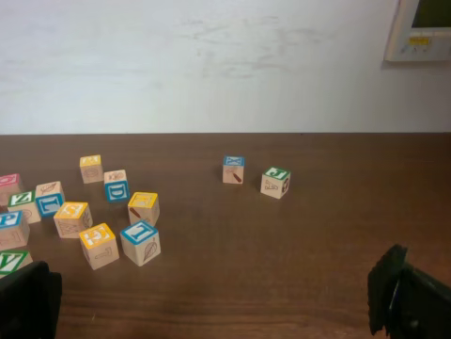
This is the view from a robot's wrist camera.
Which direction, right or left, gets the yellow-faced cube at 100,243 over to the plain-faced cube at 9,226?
left
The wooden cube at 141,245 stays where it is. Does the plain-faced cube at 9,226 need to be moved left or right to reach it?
right
